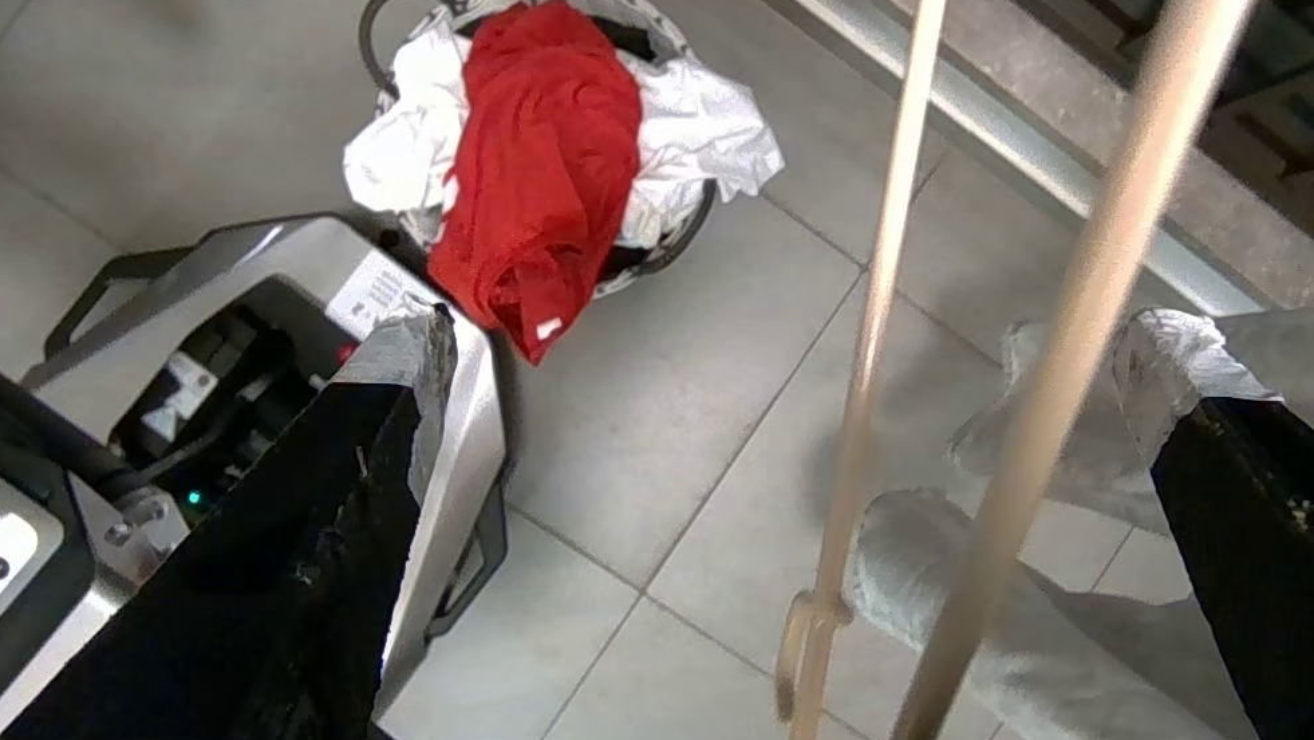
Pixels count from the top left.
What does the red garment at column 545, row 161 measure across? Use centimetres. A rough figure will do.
20
